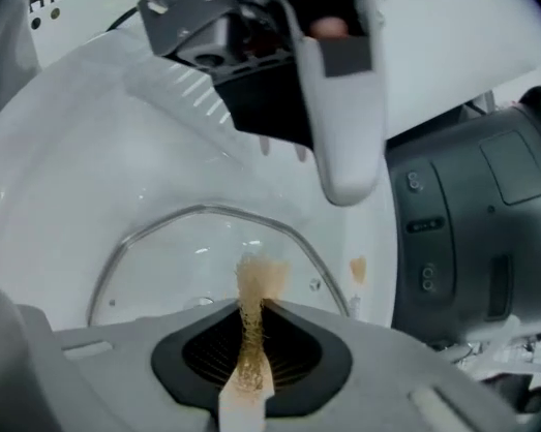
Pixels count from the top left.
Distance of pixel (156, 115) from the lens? 15.0 cm.
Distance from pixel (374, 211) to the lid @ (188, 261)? 31.1 cm.
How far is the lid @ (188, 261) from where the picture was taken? 21.9 cm.
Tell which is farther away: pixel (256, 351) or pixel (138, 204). Pixel (138, 204).
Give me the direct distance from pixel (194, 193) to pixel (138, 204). 8.2 cm.
